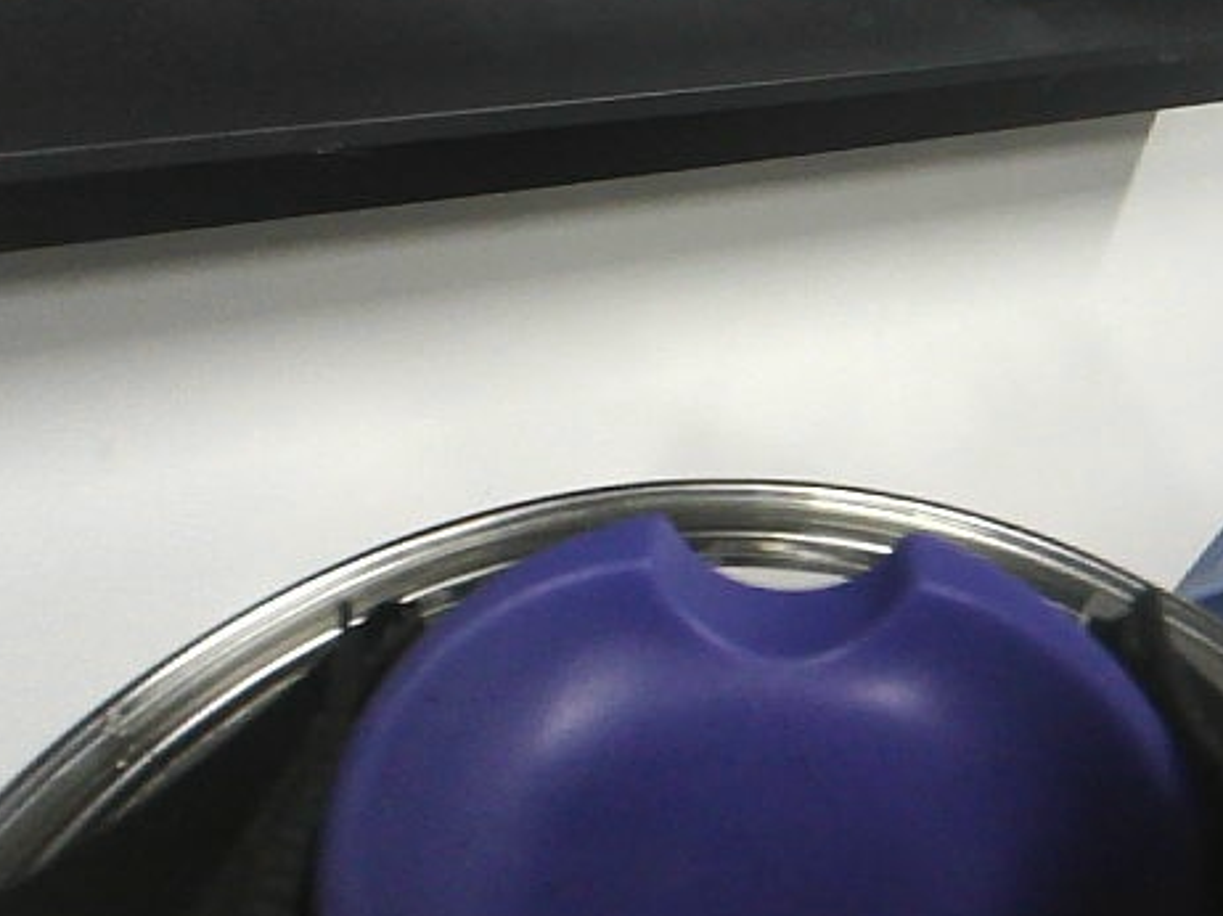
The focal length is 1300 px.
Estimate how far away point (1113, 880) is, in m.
0.084
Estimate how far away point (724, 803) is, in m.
0.088
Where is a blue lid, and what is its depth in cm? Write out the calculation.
Location: (652, 787)
Opposite edges: (342, 769), (1181, 769)
Span in the image = 1181 - 342 = 839 px
Real span: about 5.3 cm
Depth = focal length * real span / span in the image = 1300 * 5.3 / 839 = 8.2 cm
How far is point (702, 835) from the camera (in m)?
0.087
